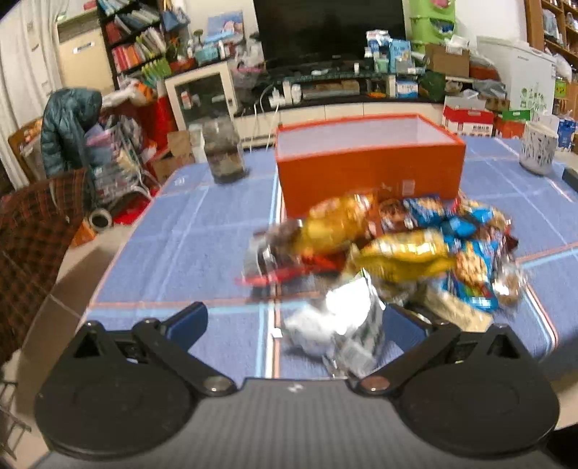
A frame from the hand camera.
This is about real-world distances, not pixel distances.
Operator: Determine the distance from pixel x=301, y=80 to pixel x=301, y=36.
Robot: 0.4 m.
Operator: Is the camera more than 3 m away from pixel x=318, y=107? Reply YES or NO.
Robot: NO.
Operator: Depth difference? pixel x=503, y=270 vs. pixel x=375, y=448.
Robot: 0.2 m.
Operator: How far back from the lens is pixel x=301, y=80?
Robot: 1.5 m.
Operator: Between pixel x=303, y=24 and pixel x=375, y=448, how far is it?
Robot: 2.0 m.
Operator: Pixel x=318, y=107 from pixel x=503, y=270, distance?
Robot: 1.5 m.
